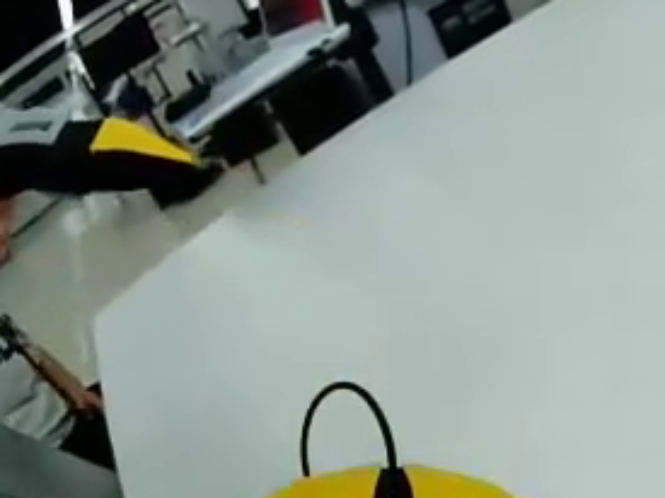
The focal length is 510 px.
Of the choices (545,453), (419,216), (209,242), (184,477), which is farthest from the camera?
(209,242)

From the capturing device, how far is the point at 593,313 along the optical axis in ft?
0.734

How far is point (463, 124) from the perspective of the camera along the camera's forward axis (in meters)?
0.483

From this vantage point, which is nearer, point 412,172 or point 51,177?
point 51,177

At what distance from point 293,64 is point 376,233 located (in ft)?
1.121

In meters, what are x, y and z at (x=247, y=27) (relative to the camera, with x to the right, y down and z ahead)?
(-0.825, -2.020, 4.398)

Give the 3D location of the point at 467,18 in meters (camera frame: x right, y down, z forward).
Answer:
(0.522, -0.911, 1.828)

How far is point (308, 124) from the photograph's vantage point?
215.3 cm

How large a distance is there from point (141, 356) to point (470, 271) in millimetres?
280

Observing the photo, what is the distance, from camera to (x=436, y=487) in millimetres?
97

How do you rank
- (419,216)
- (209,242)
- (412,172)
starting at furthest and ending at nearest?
(209,242) → (412,172) → (419,216)

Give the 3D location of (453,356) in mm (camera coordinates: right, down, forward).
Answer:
(60, 55, 251)

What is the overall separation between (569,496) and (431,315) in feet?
0.456

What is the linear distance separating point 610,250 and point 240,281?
295 mm

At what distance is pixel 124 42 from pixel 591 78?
10.051ft

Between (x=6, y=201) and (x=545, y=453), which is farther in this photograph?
(x=6, y=201)

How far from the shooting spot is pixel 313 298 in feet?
1.176

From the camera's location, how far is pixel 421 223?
36.9cm

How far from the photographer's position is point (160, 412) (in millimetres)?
332

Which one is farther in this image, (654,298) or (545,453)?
(654,298)

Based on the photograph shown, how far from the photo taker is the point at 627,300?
21.7cm

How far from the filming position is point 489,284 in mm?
280

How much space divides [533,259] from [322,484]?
219mm
